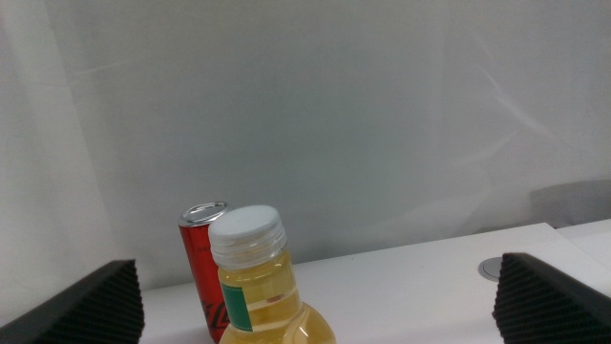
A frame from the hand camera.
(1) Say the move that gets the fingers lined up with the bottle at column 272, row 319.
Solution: 0.022m to the left and 0.073m down, then it's aligned.
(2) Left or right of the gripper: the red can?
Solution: Confirmed: left.
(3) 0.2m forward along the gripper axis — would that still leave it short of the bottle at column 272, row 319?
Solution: No.
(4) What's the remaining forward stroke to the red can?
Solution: Still 0.296m.
